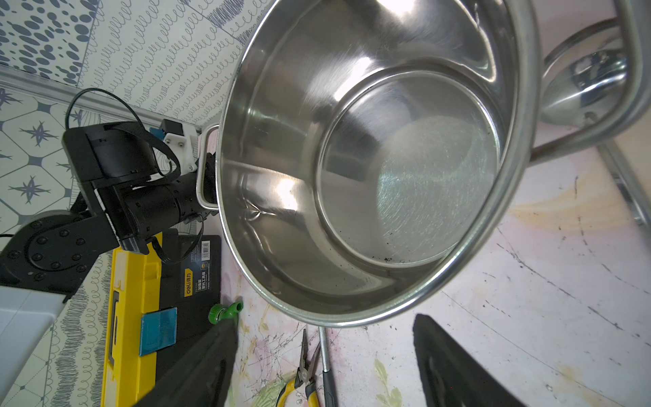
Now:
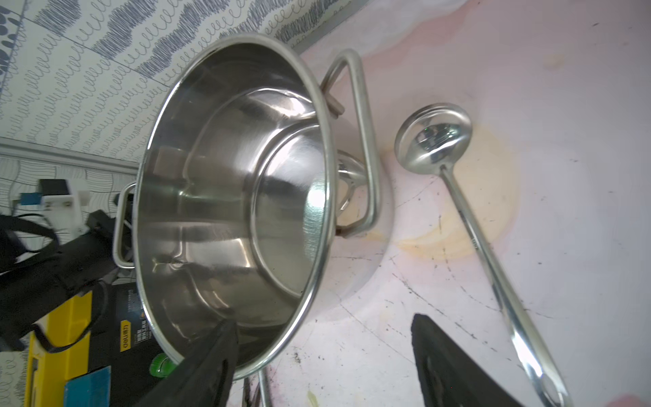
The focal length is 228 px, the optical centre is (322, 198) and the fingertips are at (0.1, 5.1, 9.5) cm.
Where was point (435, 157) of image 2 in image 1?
[587, 99]
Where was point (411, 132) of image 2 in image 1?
[563, 61]
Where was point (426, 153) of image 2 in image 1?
[577, 92]
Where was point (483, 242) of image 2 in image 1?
[648, 213]
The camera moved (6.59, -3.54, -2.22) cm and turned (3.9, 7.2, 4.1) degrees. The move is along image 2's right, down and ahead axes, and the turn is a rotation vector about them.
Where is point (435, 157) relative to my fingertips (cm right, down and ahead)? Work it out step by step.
Match in image 1: (587, 99)
Lens distortion: small
With the camera's turn undone = (587, 99) rotated by (-3.9, -7.2, -4.1) degrees = (517, 112)
Parallax in x = 517 - 435 = 82 px
Pixels from centre = 517 - 322 = 195 px
Depth = (focal length * move right - pixels from centre * move ahead) / parallax = (228 * 6.59 - 195 * (-2.22)) / 82 = (1502.52 - (-432.9)) / 82 = 1935.42 / 82 = 23.6 cm
Right of the camera ~ 11.7 cm
Down from the camera ~ -3.9 cm
Offset = (right, down, depth) - fingertips = (11.7, -3.9, 23.6) - (0.1, 5.1, 9.5) = (11.6, -9.0, 14.1) cm
Between the fingers? no
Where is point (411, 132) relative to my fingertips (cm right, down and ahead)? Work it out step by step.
Match in image 1: (563, 61)
Lens distortion: small
With the camera's turn undone = (563, 61) rotated by (-3.9, -7.2, -4.1) degrees = (494, 81)
Parallax in x = 494 - 411 = 83 px
Pixels from centre = 494 - 322 = 172 px
Depth = (focal length * move right - pixels from centre * move ahead) / parallax = (228 * 6.59 - 172 * (-2.22)) / 83 = (1502.52 - (-381.84)) / 83 = 1884.36 / 83 = 22.7 cm
Right of the camera ~ 8.9 cm
Down from the camera ~ -6.2 cm
Offset = (right, down, depth) - fingertips = (8.9, -6.2, 22.7) - (0.1, 5.1, 9.5) = (8.8, -11.3, 13.2) cm
Between the fingers? no
